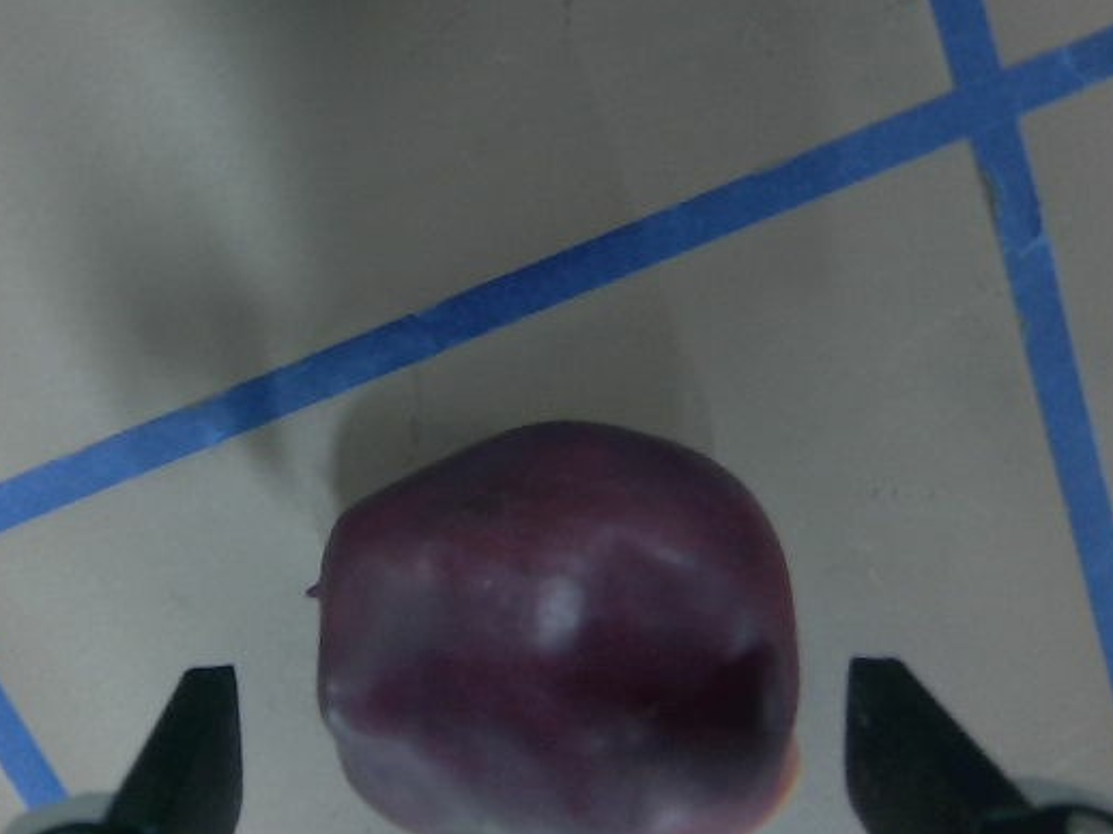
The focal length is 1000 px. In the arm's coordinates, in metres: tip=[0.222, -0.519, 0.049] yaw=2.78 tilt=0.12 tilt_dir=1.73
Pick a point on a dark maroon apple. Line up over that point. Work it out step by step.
Dark maroon apple: at (561, 633)
Where the gripper would land: (536, 683)
Offset right in the image ≈ 0.003 m
Offset up in the image ≈ 0.012 m
Image right, in the arm's axes = (cos(yaw), sin(yaw)) = (cos(2.78), sin(2.78)) = (-0.935, 0.354)
Image up, in the arm's axes = (-sin(yaw), cos(yaw)) = (-0.354, -0.935)
Move = offset right × image right + offset up × image up = 0.003 × (-0.935, 0.354) + 0.012 × (-0.354, -0.935) = (-0.007, -0.010) m
Goal = tip + move = (0.222, -0.519) + (-0.007, -0.010) = (0.215, -0.529) m
Distance to move = √((-0.007)² + (-0.010)²) = 0.012 m
Lined up already (within 0.02 m)? 0.012 < 0.02, so yes
